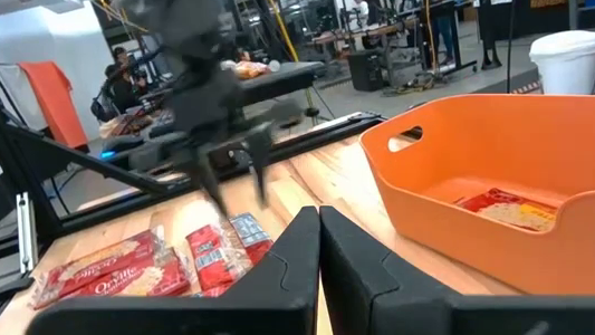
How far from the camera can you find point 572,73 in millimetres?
2097

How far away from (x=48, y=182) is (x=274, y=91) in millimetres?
621

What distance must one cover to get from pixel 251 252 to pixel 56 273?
1.087 ft

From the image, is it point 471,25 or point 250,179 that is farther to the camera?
point 471,25

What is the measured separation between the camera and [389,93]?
4173 mm

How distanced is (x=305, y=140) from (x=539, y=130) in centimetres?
49.2

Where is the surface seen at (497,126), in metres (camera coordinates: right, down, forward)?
(0.243, -0.050, 0.445)

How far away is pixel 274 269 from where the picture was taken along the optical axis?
0.067 metres

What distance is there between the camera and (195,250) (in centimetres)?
49.8

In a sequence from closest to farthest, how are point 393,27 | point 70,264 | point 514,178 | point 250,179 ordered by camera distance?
point 514,178
point 70,264
point 250,179
point 393,27

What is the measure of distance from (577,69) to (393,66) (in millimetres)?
2242

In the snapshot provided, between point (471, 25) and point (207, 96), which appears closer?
point (207, 96)

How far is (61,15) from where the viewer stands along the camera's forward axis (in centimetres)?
369.8

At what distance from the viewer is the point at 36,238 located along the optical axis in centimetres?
65.0

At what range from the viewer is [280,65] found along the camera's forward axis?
48.99 inches

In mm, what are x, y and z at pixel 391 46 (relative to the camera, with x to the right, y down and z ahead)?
(1076, -1394, 4147)

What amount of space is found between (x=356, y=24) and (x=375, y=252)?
4725 millimetres

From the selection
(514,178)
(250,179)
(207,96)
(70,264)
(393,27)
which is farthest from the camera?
(393,27)

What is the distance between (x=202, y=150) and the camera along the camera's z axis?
0.356 m

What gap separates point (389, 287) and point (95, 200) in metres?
0.850

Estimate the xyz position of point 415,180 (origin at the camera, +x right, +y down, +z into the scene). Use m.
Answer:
(0.157, 0.017, 0.487)

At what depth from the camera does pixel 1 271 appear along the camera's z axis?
619mm

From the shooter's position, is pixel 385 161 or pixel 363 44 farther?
pixel 363 44
